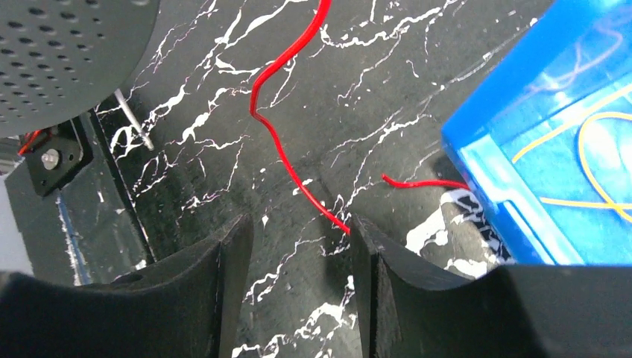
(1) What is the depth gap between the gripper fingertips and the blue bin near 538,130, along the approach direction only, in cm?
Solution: Looks like 4.6 cm.
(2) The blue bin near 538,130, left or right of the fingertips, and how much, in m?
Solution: 0.126 m right, more or less.
